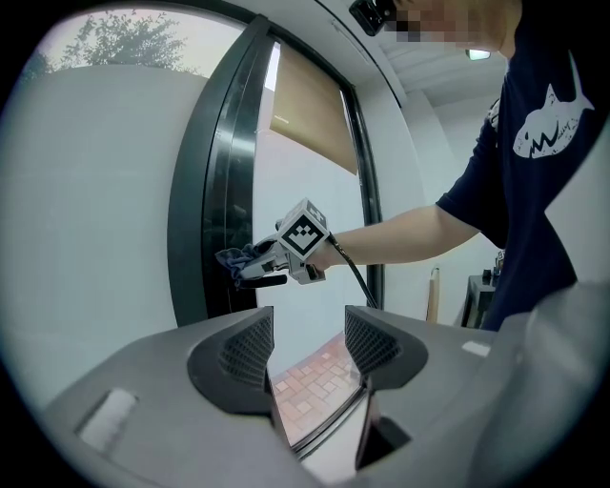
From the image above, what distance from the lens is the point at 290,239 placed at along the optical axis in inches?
9.14

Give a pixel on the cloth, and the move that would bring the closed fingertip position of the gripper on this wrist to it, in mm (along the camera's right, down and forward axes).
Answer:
[238,256], offset (-146, -23, 168)

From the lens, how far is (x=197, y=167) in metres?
0.22

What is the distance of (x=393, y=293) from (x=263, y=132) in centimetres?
106.3

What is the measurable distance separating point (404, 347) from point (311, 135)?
2.247 ft

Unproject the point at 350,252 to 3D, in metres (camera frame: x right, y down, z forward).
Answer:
(0.088, 0.020, 0.280)

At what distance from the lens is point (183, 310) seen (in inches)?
7.75

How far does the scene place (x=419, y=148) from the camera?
98.5 centimetres

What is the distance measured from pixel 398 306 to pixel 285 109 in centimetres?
119.6

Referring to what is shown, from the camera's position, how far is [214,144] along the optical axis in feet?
0.83

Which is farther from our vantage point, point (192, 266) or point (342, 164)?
point (342, 164)

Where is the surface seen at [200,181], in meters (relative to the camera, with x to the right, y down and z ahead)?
(-0.203, -0.117, 0.229)

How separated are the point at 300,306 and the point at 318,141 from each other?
0.67 meters

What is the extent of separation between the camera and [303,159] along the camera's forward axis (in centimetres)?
50.1

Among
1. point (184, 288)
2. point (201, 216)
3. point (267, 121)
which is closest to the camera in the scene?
point (184, 288)

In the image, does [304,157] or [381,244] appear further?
[304,157]

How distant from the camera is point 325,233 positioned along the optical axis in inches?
9.44

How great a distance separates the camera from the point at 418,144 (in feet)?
3.22
